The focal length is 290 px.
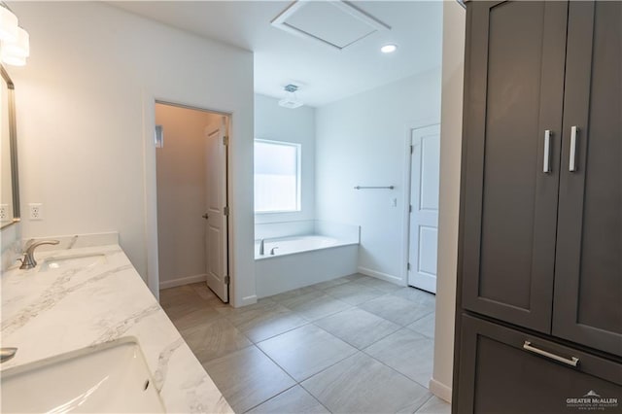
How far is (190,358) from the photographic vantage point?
79 centimetres

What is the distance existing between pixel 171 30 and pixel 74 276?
2172 millimetres

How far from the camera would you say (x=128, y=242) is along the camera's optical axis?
2418mm

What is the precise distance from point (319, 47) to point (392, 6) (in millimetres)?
852

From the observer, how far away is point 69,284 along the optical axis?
4.47ft

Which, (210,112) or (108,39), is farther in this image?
(210,112)

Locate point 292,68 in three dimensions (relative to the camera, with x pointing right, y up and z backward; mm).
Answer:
(-222, 1623, -3424)

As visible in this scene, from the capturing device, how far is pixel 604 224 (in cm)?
97

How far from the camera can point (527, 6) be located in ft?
3.67

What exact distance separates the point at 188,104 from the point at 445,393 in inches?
117

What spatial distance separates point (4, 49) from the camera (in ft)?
4.69

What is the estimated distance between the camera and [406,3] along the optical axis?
7.19 feet

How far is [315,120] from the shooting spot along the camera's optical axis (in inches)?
201

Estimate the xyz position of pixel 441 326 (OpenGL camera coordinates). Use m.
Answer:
(0.80, -0.73, -1.78)

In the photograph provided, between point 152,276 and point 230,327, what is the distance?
2.73ft

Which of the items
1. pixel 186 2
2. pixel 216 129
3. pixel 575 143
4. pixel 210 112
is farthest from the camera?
pixel 216 129

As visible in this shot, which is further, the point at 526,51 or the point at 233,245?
the point at 233,245

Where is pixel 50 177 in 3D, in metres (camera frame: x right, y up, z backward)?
(-1.87, 0.21, -2.09)

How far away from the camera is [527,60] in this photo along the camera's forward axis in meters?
1.12

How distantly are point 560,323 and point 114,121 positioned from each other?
2977 mm

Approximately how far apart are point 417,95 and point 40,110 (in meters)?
3.64

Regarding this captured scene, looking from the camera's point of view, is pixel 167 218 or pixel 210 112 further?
pixel 167 218

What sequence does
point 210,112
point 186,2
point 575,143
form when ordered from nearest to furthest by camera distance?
point 575,143 < point 186,2 < point 210,112
